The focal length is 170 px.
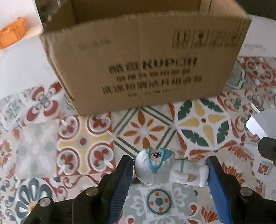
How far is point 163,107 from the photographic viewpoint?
10.06 inches

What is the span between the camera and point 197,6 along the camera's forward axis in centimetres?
25.1

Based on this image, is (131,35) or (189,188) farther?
(189,188)

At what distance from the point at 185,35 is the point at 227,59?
0.074 m

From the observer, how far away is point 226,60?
189 millimetres

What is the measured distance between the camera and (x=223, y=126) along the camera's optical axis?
0.227 m

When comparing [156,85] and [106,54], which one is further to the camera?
[156,85]

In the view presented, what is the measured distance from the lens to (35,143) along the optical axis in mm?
240

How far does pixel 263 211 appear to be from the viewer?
0.162 feet

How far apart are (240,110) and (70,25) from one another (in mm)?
304

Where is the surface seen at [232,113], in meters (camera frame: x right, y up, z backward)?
(0.148, -0.001, -0.238)

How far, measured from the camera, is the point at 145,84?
21.5 centimetres

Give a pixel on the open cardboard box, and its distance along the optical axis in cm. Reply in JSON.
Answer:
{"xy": [143, 54], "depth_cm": 17.2}

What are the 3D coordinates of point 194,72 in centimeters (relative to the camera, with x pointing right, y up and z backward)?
(7.1, 5.2, -20.3)

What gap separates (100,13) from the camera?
0.250m

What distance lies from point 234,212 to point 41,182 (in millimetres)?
242

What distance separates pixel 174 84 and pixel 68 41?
0.472ft

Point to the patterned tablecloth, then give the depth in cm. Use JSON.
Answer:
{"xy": [33, 150], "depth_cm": 23.3}
